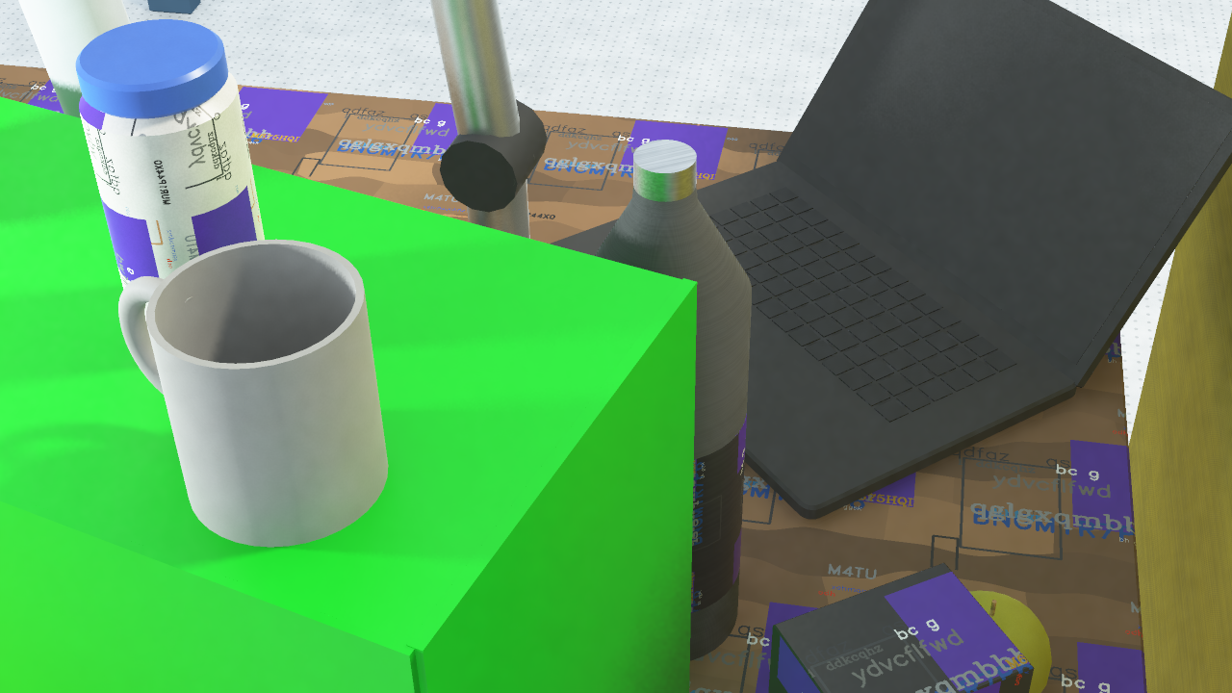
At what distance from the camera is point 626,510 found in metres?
0.738

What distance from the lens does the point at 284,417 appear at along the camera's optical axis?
0.581 meters

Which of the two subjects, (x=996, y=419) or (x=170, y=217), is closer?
(x=170, y=217)

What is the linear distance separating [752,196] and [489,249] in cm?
56.0

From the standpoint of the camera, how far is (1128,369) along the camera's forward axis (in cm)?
212.8

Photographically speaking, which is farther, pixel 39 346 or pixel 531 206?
pixel 531 206

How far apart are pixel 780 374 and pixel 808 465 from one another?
0.300ft

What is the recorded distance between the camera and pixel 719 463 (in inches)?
33.88

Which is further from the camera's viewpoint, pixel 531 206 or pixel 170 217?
pixel 531 206

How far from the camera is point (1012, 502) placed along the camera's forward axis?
104.2 cm

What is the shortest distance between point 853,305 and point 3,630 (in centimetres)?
66.3

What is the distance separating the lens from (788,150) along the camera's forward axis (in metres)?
1.333

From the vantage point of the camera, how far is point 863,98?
1.286 metres

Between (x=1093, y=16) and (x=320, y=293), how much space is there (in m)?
2.502

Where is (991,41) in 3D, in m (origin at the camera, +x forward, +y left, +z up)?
(1.210, -0.274, 0.222)

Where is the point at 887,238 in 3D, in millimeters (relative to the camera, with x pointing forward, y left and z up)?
(1247, -205, 81)

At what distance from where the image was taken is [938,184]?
122.2 cm
